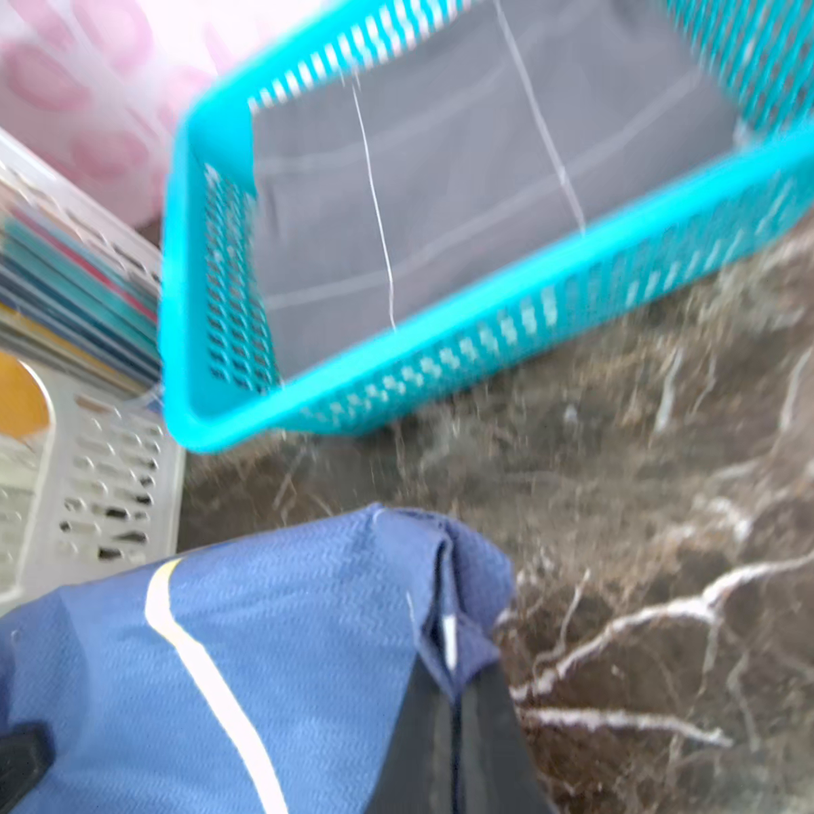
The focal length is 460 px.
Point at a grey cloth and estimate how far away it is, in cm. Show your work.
Location: (551, 106)
Edges: (252, 255), (685, 42)
Apparent span = sqrt((685 - 252)^2 + (255 - 42)^2) = 483 px
Physical span ≈ 22.9 cm
Depth = focal length * physical span / apparent span = 460 * 22.9 / 483 = 21.8 cm
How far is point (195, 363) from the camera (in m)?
0.227
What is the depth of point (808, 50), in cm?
21.0
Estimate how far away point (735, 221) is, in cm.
20.1
